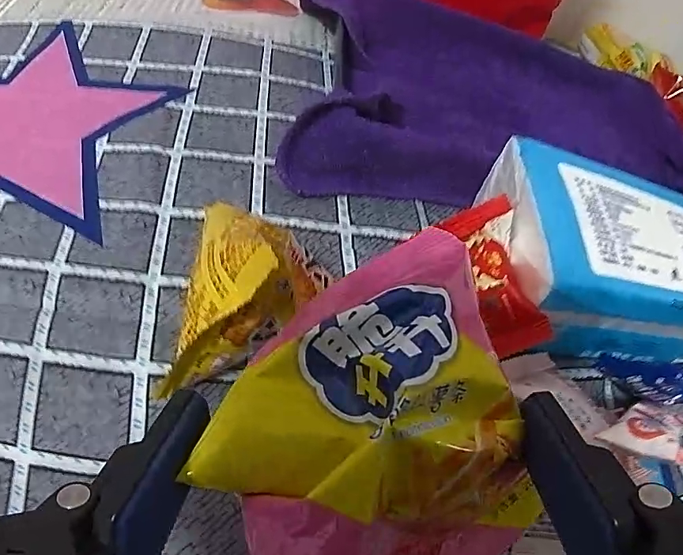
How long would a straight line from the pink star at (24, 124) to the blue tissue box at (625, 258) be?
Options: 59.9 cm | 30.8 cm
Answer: 30.8 cm
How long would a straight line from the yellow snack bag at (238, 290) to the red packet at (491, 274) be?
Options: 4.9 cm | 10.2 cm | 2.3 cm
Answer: 10.2 cm
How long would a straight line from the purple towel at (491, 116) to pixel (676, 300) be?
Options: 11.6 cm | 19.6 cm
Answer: 19.6 cm
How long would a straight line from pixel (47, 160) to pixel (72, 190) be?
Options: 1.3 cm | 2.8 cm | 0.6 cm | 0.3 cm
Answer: 2.8 cm
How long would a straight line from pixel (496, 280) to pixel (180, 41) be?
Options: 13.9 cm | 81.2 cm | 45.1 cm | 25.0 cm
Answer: 25.0 cm
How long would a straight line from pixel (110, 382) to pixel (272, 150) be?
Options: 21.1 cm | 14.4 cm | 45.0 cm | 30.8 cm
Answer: 14.4 cm
